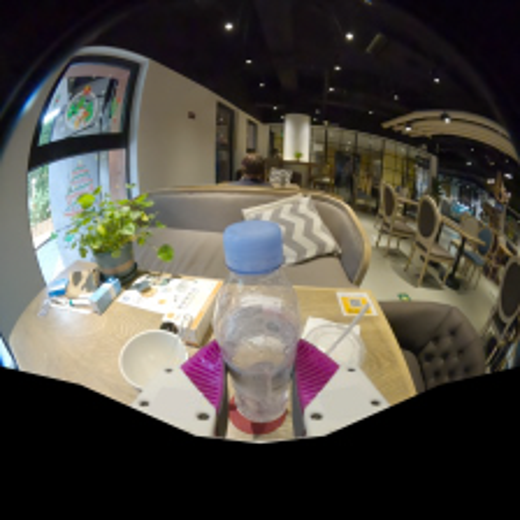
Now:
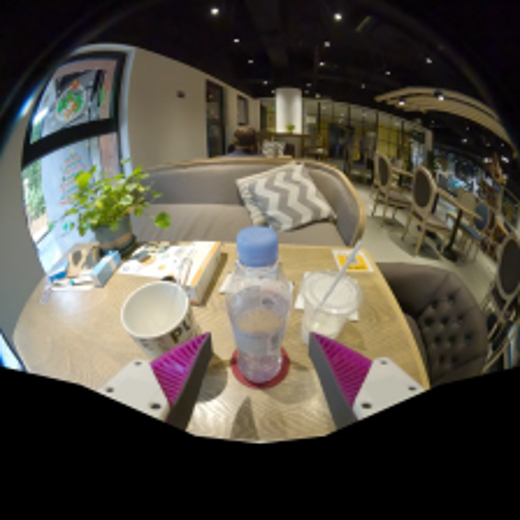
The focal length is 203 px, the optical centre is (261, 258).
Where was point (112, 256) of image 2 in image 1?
[112, 284]
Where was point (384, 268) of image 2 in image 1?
[387, 308]
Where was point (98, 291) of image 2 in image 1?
[96, 318]
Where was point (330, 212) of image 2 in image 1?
[335, 246]
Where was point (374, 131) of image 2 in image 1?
[380, 158]
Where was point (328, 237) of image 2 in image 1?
[332, 275]
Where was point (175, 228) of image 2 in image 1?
[177, 259]
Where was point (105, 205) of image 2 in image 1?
[108, 230]
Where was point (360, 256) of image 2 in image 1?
[365, 298]
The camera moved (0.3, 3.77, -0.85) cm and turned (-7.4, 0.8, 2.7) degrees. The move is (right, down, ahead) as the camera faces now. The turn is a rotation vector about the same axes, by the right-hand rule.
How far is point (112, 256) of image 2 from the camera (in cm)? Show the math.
Same point in image 1: (112, 284)
Lens distortion: too large to triangulate
Depth ≈ 45.4 cm
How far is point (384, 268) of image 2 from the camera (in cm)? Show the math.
Same point in image 1: (387, 308)
Lens distortion: too large to triangulate
Depth ≈ 64.4 cm
